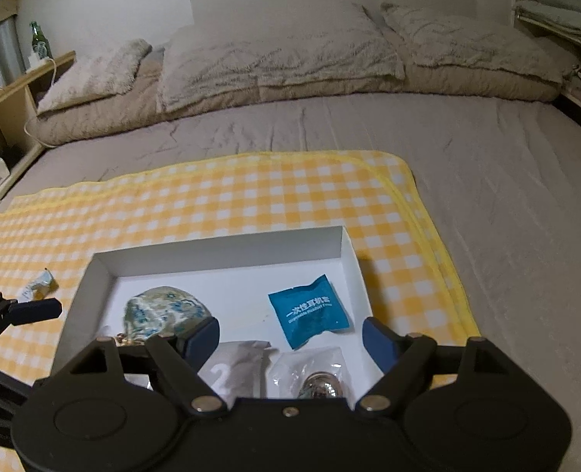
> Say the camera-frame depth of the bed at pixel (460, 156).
47.8 cm.
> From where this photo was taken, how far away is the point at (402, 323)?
27.0 cm.
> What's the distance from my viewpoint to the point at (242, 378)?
22.3 cm.
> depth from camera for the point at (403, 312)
27.9 cm.
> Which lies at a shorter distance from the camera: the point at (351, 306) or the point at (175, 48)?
The point at (351, 306).
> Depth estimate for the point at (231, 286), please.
32.0 cm.
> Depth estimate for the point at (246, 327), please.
28.3 cm.
